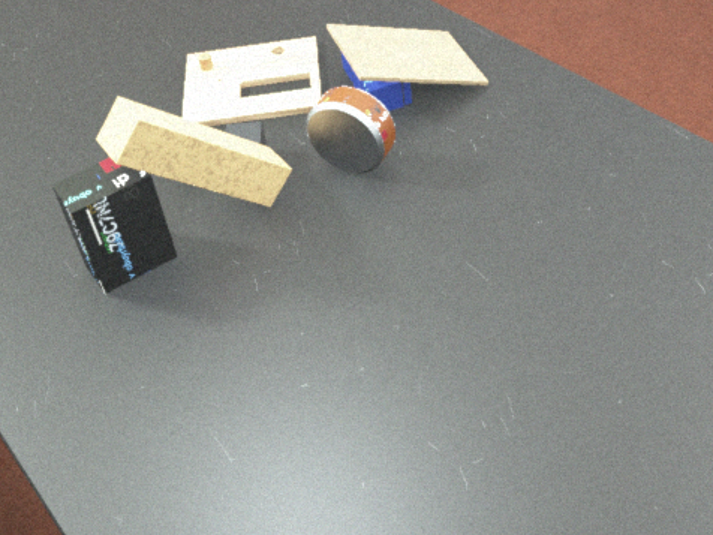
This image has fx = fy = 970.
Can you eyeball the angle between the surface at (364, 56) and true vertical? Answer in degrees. 69
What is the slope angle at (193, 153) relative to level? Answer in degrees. 90
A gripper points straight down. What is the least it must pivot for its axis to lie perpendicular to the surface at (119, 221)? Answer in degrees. 90
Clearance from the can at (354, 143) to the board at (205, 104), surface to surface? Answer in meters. 0.07
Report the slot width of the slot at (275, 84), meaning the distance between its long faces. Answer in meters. 0.03
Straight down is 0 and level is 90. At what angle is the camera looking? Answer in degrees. 44
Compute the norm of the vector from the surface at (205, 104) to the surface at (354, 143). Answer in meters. 0.22
